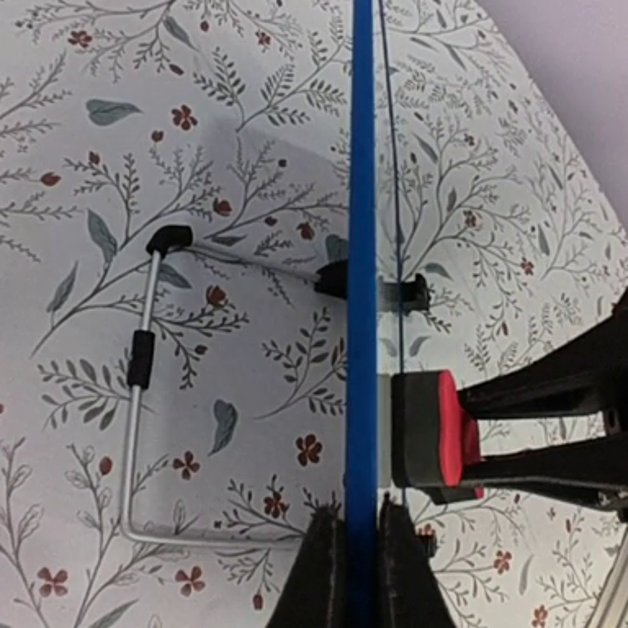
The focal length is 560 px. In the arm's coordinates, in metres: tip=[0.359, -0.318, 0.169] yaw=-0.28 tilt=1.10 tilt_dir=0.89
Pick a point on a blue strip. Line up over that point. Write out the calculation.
Blue strip: pixel (360, 419)
Where the gripper would land: (125, 514)
Error right in the image ≈ -0.005 m (measured parallel to the ground, though from here the point appears right of the landing spot)
Error up in the image ≈ 0.019 m
Image right, in the arm's axes = (cos(yaw), sin(yaw)) = (cos(-0.28), sin(-0.28)) = (0.961, -0.276)
Image up, in the arm's axes = (-sin(yaw), cos(yaw)) = (0.276, 0.961)
Move = error right * image right + error up * image up = -0.005 * (0.961, -0.276) + 0.019 * (0.276, 0.961) = (0.000, 0.020) m
New position = tip + move = (0.359, -0.318) + (0.000, 0.020) = (0.359, -0.298) m
Length of the move = sqrt(0.000^2 + 0.020^2) = 0.02000 m
Lined up before the move (within 0.02 m)? 0.02000 >= 0.02, so no
